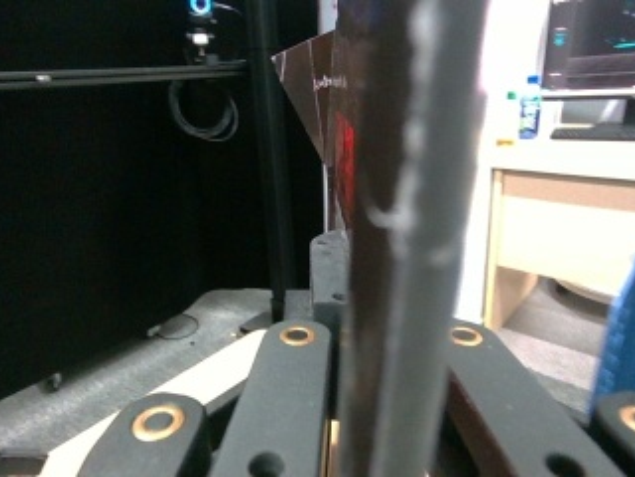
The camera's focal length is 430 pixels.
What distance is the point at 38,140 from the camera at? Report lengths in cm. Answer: 120.4 cm
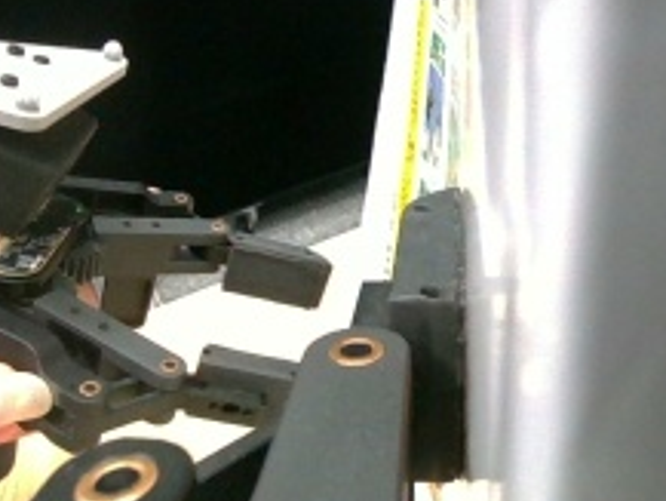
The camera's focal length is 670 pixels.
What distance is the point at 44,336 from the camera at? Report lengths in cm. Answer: 20.4 cm
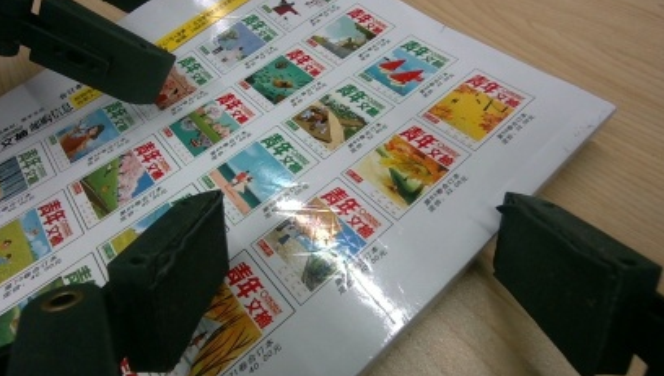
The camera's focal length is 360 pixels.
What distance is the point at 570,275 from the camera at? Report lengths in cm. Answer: 6.5 cm
